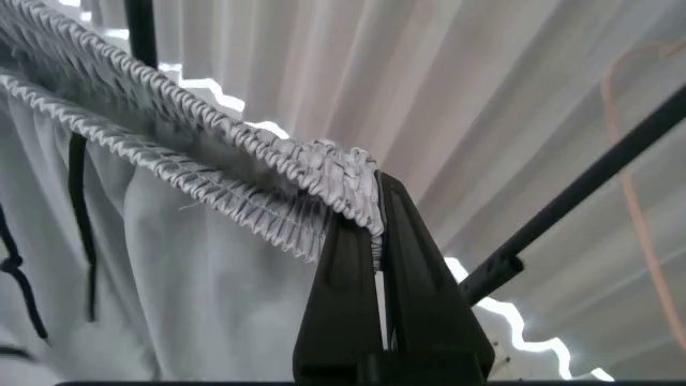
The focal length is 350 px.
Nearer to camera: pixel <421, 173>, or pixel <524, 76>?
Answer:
pixel <524, 76>
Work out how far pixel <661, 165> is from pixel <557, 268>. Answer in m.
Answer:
0.430 metres
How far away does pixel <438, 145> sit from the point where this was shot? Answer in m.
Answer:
1.118 metres
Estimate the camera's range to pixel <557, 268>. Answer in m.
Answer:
1.110 metres
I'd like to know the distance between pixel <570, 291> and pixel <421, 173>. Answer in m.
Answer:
0.613 metres
